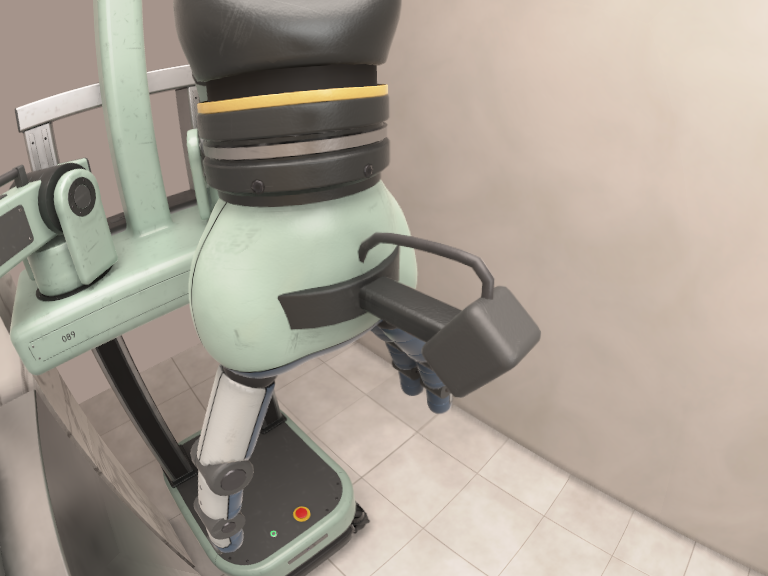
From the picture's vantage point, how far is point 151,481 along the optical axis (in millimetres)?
1218

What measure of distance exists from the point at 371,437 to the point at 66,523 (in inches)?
48.73

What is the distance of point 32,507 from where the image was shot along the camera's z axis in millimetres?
297

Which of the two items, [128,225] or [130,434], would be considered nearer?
[128,225]

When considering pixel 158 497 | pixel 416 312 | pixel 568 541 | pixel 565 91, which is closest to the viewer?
pixel 416 312

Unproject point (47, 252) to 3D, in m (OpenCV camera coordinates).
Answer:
(-0.474, -0.050, 0.406)

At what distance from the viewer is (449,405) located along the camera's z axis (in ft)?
0.767

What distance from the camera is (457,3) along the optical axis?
89.5 cm

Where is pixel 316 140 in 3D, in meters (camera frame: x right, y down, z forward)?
(-0.017, -0.036, 0.091)

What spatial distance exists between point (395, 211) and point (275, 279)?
5.2 cm

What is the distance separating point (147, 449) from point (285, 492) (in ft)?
2.657

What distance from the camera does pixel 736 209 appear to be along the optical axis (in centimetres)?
60.9

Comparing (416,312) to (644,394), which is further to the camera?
(644,394)

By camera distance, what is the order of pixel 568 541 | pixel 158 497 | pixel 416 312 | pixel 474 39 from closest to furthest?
pixel 416 312, pixel 474 39, pixel 568 541, pixel 158 497

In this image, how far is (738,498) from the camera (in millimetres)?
740

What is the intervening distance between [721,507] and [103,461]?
5.936ft

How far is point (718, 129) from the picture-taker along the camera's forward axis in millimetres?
577

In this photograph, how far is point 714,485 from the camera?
0.806m

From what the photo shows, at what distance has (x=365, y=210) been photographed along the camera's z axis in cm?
11.4

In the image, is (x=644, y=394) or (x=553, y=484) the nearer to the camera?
(x=644, y=394)

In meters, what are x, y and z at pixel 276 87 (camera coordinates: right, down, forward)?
(-0.026, -0.049, 0.084)

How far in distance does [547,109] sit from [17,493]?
4.252 feet

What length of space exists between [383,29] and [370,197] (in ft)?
0.163
